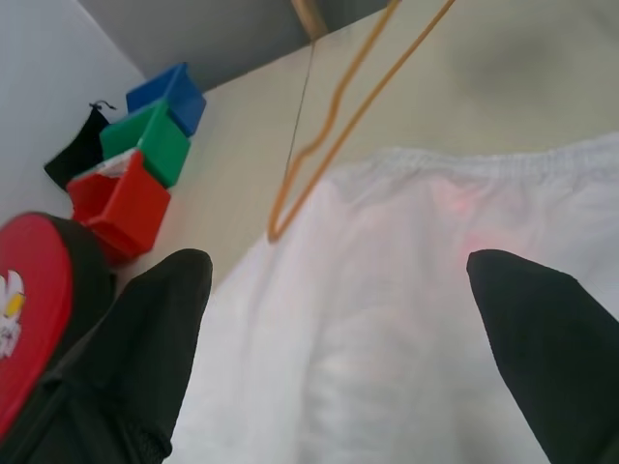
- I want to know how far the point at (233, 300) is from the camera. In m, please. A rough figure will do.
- It's 0.31 m away.
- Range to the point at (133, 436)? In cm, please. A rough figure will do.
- That's 6 cm.
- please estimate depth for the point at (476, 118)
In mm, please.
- Estimated at 332 mm.
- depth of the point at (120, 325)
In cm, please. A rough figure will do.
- Maybe 6 cm.
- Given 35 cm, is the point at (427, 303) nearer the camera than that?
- Yes.
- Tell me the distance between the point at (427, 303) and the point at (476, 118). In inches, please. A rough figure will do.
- About 7 in, straight-line.
